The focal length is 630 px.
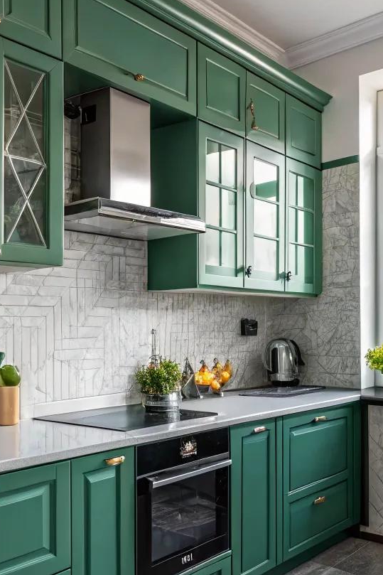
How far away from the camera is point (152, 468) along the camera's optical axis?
227 centimetres

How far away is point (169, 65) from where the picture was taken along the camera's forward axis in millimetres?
2958

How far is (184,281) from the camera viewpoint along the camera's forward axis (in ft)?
10.3

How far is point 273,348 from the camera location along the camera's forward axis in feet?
13.4

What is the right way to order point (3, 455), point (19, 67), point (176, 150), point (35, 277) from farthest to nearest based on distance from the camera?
point (176, 150) → point (35, 277) → point (19, 67) → point (3, 455)

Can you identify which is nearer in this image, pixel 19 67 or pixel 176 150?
pixel 19 67

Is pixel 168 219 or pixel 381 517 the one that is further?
pixel 381 517

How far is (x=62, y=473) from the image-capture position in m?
1.92

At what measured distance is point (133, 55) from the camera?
2752 millimetres

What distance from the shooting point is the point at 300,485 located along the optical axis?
3152mm

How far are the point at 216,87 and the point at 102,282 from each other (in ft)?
3.78

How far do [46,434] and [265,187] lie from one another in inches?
80.4

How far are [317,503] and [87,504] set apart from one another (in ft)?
5.47

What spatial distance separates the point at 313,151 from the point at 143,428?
8.09 feet

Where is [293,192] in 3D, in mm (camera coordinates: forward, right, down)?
(3909, 614, -571)

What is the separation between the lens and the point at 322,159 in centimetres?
420

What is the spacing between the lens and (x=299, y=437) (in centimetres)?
314

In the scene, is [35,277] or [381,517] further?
[381,517]

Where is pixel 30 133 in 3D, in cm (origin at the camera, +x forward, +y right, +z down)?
(231, -59, -56)

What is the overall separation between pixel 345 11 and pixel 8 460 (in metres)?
3.28

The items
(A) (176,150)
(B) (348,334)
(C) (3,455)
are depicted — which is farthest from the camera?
(B) (348,334)

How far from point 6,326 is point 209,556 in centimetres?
127

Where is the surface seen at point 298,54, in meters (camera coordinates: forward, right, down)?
(4.30, 0.69, -1.52)
